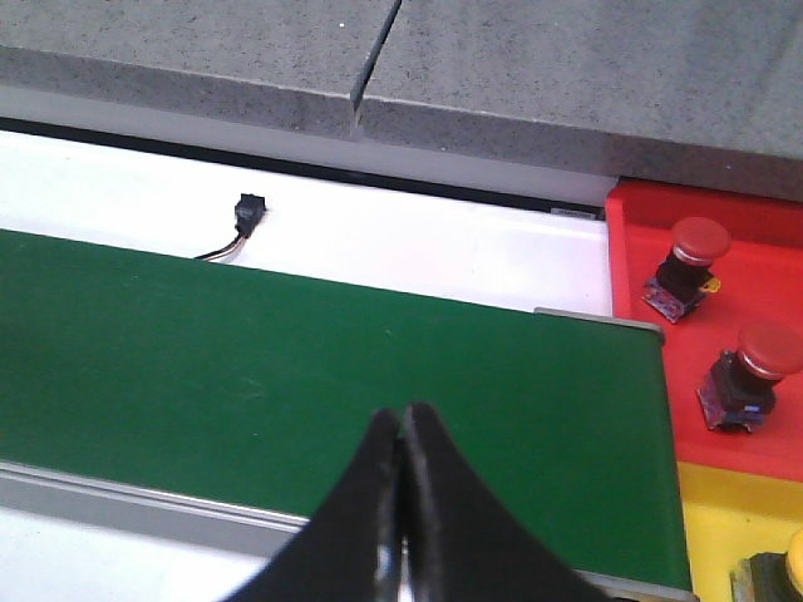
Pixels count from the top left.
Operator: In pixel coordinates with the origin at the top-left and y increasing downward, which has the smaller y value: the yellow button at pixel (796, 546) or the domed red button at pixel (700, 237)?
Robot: The domed red button
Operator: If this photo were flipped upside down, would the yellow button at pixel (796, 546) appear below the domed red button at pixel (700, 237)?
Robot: No
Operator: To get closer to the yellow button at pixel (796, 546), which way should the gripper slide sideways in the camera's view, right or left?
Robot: Right
